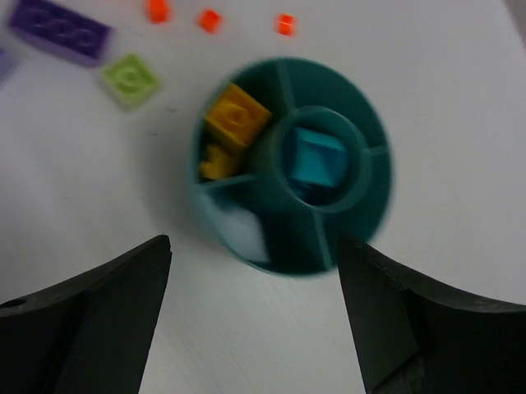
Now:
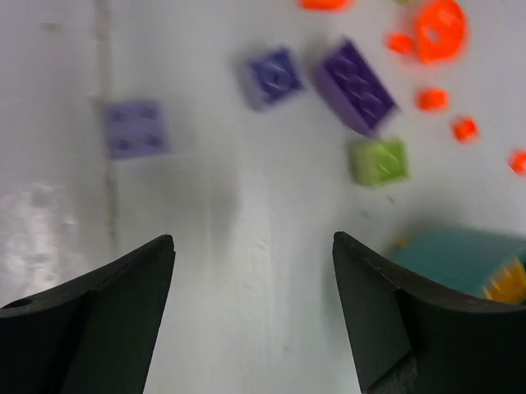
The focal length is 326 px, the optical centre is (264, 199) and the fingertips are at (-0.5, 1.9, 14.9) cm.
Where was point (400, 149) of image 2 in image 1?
[137, 61]
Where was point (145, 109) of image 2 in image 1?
out of view
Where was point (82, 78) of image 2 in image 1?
out of view
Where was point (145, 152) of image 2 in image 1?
out of view
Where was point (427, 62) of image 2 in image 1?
out of view
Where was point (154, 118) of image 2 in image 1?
out of view
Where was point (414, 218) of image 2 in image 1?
[201, 116]
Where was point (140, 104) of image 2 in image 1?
out of view
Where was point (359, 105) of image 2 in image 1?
[71, 43]
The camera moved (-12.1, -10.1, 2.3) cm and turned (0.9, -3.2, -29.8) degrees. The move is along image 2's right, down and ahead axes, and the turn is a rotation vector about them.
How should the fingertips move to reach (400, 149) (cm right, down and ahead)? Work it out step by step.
In image 1: (137, 61)
Lens distortion: small
With the camera's turn undone = (137, 61) rotated by (-0.9, 3.2, 29.8) degrees = (239, 29)
Disparity in x = 239 - 400 = -161 px
Pixels from centre = 239 - 264 = -25 px
Depth = (focal length * move right - pixels from centre * move ahead) / disparity = (326 * (-12.1) - (-25) * 2.3) / (-161) = (-3944.6 - (-57.5)) / (-161) = -3887.1 / (-161) = 24.1 cm
Right of the camera = (x - centre x) * depth / focal length = (400 - 264) * 24.1 / 326 = 10.1 cm
Down from the camera = (y - centre y) * depth / focal length = (149 - 199) * 24.1 / 326 = -3.7 cm
From the fingertips = (right, down, depth) - fingertips = (10.1, -3.7, 24.1) - (-0.5, 1.9, 14.9) = (10.6, -5.6, 9.2) cm
Between the fingers? no
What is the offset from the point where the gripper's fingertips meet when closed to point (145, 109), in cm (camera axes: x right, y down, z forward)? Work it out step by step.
In image 1: out of view, so can't triangulate
Depth ~ 18.4 cm
Right of the camera = (x - centre x) * depth / focal length = (145 - 264) * 18.4 / 326 = -6.7 cm
Down from the camera = (y - centre y) * depth / focal length = (109 - 199) * 18.4 / 326 = -5.1 cm
From the fingertips = (right, down, depth) - fingertips = (-6.7, -5.1, 18.4) - (-0.5, 1.9, 14.9) = (-6.2, -7.0, 3.5) cm
Between the fingers? no
